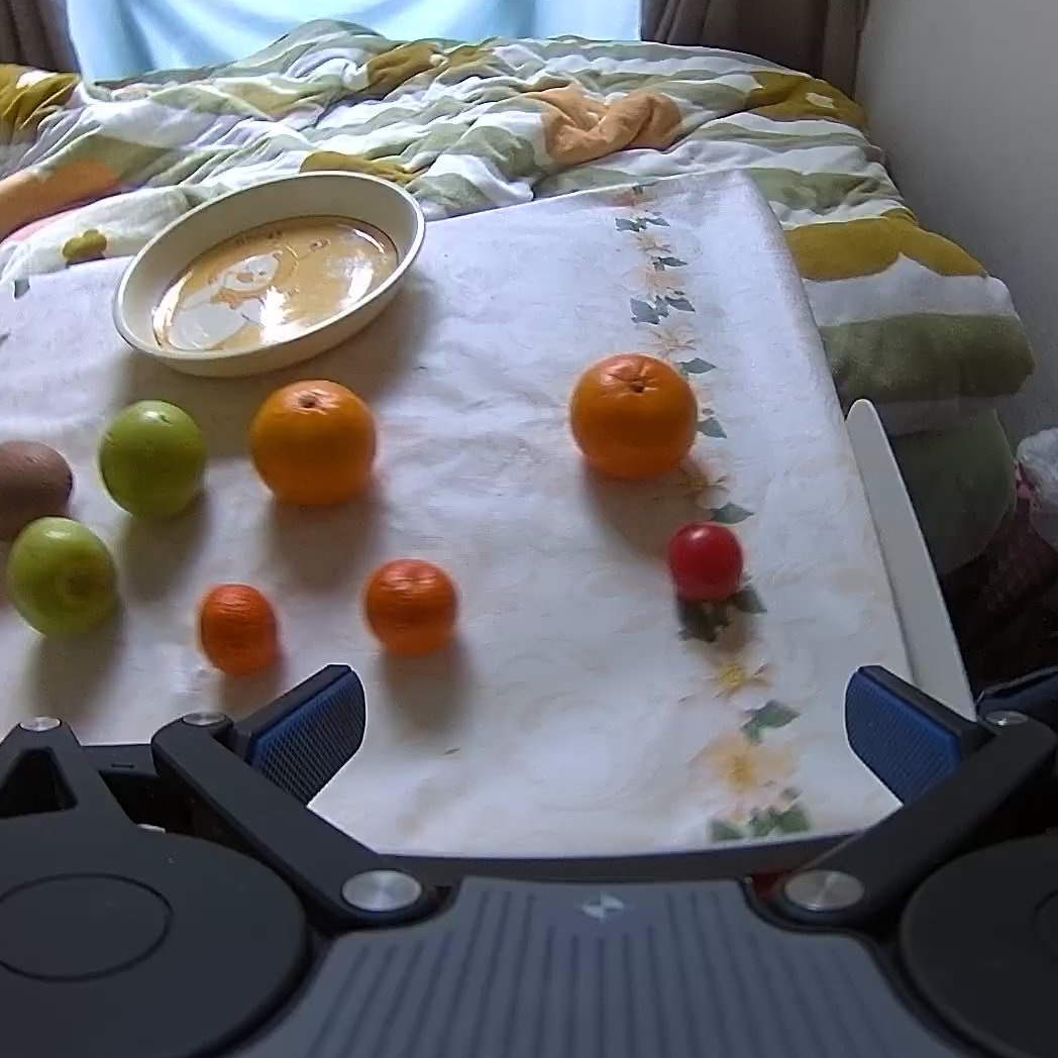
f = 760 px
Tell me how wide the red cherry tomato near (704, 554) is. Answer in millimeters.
29 millimeters
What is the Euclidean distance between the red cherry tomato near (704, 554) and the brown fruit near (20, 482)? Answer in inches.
12.5 inches
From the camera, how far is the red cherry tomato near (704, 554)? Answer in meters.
0.287 meters
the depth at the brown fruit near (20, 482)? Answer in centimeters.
28.2 centimeters
